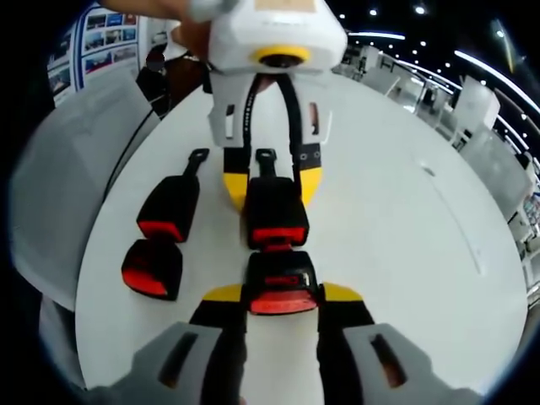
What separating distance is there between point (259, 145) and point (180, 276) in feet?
0.710

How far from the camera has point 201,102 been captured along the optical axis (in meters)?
0.418

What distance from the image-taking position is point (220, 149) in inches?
9.98

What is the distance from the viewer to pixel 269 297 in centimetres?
10.6

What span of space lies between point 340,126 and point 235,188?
1.045 feet

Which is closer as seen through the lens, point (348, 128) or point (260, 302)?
point (260, 302)

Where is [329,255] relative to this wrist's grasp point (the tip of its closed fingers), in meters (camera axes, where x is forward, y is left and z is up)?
(0.032, -0.046, 0.017)

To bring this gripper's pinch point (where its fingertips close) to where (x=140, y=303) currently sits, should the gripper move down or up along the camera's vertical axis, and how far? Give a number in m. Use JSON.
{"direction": "down", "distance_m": 0.023}

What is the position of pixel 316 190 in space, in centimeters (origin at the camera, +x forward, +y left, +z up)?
(21.2, -4.9, 2.1)

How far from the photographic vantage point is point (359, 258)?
0.156 metres

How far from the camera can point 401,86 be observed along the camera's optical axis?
3.506 metres

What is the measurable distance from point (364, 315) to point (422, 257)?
163mm

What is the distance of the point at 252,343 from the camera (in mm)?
104

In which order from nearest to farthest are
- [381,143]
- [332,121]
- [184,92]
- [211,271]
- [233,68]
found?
[233,68]
[211,271]
[381,143]
[332,121]
[184,92]

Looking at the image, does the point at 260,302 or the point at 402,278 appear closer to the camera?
the point at 260,302

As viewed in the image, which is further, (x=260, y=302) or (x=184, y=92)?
(x=184, y=92)

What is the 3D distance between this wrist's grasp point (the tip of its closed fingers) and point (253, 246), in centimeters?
4.3

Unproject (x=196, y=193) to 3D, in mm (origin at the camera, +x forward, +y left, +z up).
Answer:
(169, 81, 14)

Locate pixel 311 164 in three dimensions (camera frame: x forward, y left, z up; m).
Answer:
(0.149, -0.031, 0.038)

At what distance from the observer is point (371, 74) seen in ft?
3.707

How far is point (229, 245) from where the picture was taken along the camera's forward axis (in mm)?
157

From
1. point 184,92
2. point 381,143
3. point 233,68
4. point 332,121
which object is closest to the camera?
point 233,68

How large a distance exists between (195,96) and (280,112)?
326mm

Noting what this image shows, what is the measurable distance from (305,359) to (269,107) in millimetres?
467

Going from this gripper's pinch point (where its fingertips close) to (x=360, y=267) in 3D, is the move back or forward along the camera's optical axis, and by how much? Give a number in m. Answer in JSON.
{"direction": "forward", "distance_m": 0.025}

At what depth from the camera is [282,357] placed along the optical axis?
0.098 meters

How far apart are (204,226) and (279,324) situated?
0.374 feet
